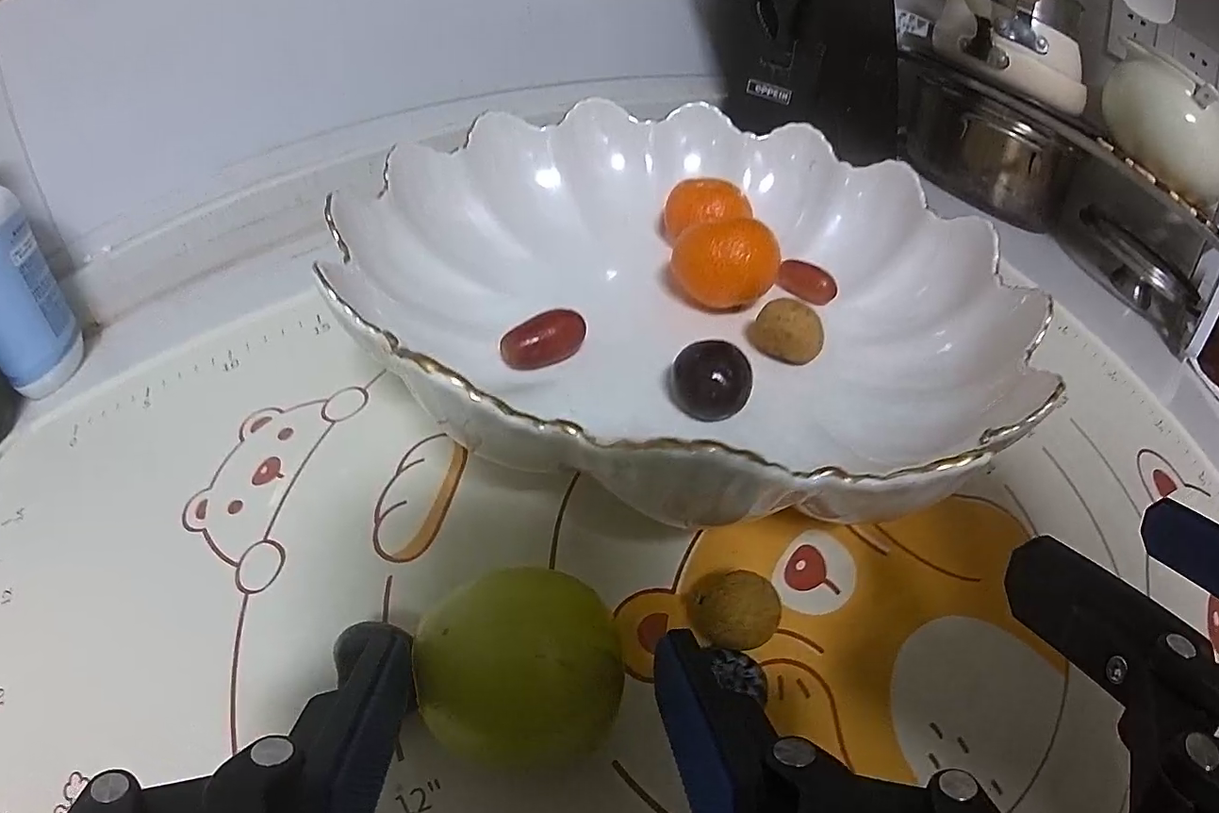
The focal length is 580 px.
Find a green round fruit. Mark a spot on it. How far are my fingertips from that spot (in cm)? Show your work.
Where the fingertips would meet: pixel (530, 644), depth ≈ 13.1 cm
Green round fruit: pixel (519, 655), depth ≈ 11.2 cm
Forward = object depth − fingertip depth = 11.2 − 13.1 = -1.9 cm
Right of the fingertips ≈ -0.2 cm
Down from the fingertips ≈ -0.3 cm
Total distance = √(forward² + right² + down²) = √((-1.9)² + (-0.2)² + (-0.3)²) = 1.9 cm
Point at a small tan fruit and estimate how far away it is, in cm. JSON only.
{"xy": [786, 331], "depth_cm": 20.0}
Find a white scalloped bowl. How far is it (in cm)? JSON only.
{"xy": [525, 221], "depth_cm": 27.4}
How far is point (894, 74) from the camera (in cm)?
31.4
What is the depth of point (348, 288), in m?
0.17
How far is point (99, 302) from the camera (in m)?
0.29
